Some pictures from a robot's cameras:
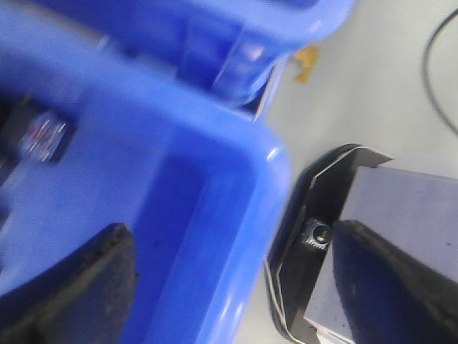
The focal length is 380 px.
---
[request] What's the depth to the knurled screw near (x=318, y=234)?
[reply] ~93.8 cm.
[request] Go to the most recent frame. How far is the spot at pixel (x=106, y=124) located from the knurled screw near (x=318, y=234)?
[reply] ~75.2 cm.
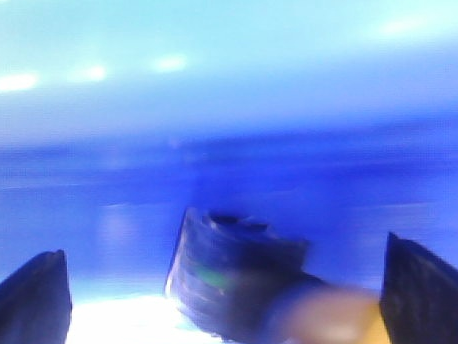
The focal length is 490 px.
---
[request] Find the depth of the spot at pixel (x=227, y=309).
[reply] ~16.9 cm.
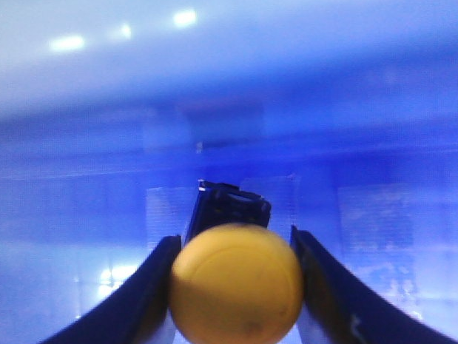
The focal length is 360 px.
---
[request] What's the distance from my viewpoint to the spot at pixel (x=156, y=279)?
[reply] ~8.9 cm.
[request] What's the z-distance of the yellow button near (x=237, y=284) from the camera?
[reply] ~9.4 cm.
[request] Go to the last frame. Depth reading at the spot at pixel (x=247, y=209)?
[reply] ~13.3 cm.
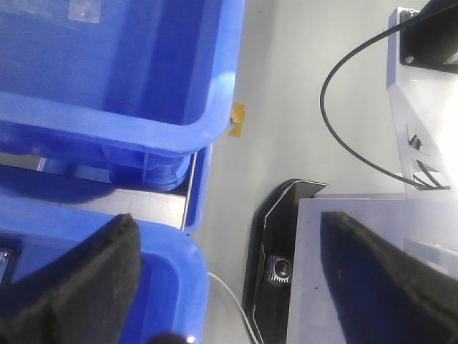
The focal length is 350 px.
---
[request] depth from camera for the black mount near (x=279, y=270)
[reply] ~92.3 cm.
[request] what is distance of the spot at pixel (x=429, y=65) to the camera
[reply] ~43.7 cm.
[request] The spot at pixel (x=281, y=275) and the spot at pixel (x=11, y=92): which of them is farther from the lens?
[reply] The spot at pixel (x=281, y=275).
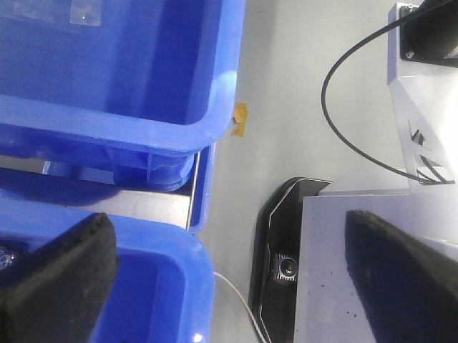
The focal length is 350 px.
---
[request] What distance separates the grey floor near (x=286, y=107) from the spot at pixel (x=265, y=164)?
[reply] ~22.5 cm.
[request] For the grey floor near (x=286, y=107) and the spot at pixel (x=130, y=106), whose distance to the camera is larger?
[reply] The grey floor near (x=286, y=107).
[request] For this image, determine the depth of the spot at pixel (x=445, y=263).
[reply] ~7.4 cm.
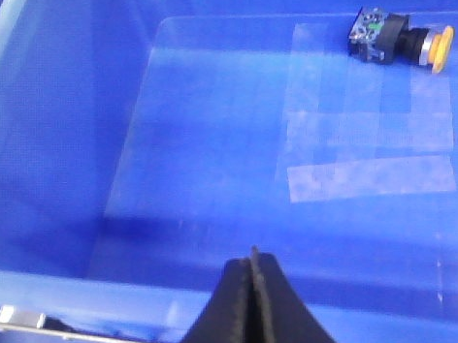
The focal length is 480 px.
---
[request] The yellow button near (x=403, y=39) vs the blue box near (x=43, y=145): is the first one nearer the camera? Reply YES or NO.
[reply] NO.
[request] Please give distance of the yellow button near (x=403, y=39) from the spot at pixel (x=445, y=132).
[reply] ~8.4 cm.
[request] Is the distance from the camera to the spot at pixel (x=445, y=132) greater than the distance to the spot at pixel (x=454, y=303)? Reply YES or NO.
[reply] YES.
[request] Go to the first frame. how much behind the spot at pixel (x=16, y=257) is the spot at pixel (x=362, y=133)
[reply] ~83.7 cm.
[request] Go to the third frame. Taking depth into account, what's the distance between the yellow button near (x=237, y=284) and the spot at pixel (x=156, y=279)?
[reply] ~2.0 cm.
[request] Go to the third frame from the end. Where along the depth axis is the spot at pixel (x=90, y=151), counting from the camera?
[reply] ~24.1 cm.
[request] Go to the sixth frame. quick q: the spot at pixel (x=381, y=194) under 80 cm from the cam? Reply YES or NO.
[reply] YES.
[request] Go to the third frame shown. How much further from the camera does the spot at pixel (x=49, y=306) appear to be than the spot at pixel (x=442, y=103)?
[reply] ~7.1 cm.
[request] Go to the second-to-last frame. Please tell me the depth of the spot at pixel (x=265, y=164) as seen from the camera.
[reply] ~115.6 cm.
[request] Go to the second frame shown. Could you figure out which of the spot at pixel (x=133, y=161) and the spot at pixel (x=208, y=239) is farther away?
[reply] The spot at pixel (x=133, y=161).
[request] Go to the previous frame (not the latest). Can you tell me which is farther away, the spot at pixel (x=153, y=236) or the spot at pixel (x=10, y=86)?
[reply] The spot at pixel (x=10, y=86).
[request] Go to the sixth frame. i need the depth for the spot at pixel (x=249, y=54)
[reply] ~44.6 cm.
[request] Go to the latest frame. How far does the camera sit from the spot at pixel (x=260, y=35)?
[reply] ~45.3 cm.
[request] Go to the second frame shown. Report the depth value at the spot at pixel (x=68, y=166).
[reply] ~22.0 cm.
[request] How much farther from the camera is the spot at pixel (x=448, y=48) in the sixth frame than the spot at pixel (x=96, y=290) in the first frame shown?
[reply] 29.2 cm.
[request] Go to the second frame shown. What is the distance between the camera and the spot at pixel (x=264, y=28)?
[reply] ~20.2 cm.
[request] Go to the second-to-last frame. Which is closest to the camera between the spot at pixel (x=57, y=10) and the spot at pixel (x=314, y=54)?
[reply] The spot at pixel (x=57, y=10).
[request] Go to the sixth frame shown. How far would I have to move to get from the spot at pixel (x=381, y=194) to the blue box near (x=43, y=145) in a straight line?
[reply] ~24.9 cm.
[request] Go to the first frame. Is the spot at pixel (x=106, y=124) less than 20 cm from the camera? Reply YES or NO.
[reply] NO.
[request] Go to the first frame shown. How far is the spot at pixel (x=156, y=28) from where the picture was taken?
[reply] ~23.9 cm.
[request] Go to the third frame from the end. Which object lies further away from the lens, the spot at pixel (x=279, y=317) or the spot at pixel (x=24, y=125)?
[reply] The spot at pixel (x=279, y=317).
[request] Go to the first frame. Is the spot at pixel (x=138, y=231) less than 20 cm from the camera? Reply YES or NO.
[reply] NO.
